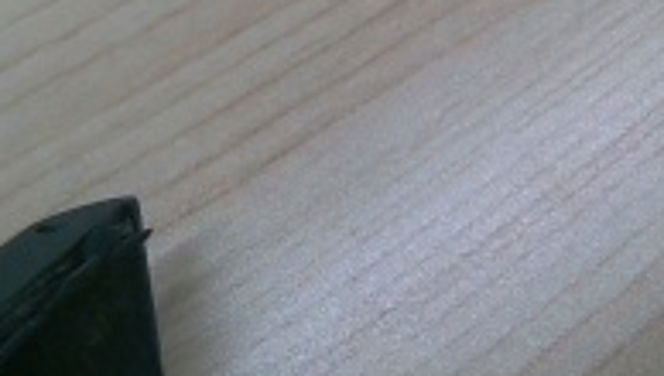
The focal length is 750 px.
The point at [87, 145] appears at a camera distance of four inches.
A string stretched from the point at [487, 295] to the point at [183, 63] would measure two inches.
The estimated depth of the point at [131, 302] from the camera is three inches.
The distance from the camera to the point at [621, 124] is four inches.
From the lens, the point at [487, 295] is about four inches away.
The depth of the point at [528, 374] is four inches.
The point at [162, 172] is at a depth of four inches.
